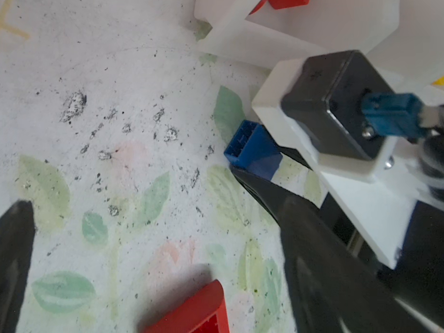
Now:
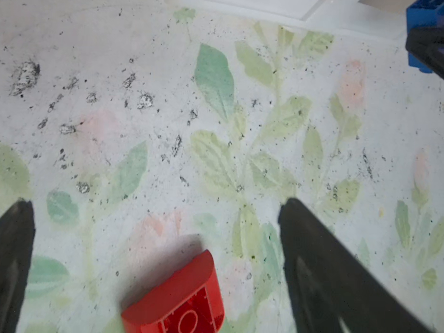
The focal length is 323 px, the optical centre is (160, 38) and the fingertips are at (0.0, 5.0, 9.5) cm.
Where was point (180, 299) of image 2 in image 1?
[192, 325]
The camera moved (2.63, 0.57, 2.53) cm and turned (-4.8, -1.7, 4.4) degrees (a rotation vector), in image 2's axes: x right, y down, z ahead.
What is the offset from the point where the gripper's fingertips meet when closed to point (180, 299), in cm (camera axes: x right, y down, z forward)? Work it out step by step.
Match in image 1: (192, 325)
Lens distortion: small
Without the rotation = (192, 325) rotated by (4.8, 1.7, -4.4) degrees = (219, 278)
Shift in x = 219 - 180 = 39 px
Pixels from centre = 219 - 160 = 59 px
Depth = (focal length * move right - pixels from centre * move ahead) / shift = (323 * 2.63 - 59 * 2.53) / 39 = (849.49 - 149.27) / 39 = 700.22 / 39 = 18.0 cm
Right of the camera ≈ 1.1 cm
Down from the camera ≈ 13.7 cm
From the fingertips = (right, down, depth) - fingertips = (1.1, 13.7, 18.0) - (0.0, 5.0, 9.5) = (1.1, 8.7, 8.5) cm
If I closed now, would that point be between the fingertips? no
